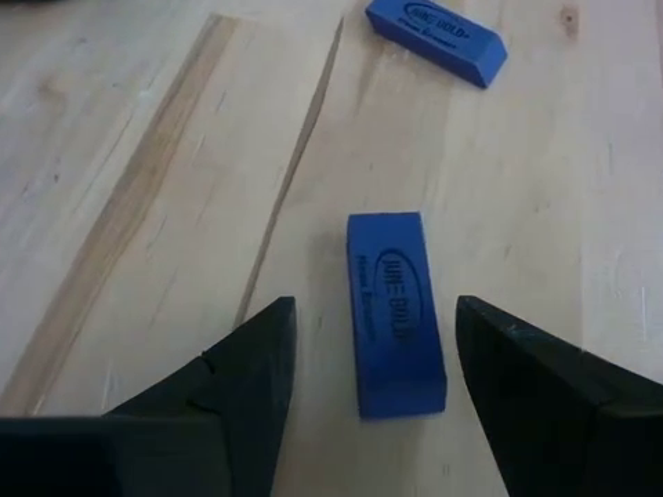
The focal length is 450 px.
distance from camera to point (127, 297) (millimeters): 110
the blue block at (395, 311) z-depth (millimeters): 106
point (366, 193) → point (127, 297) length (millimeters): 68
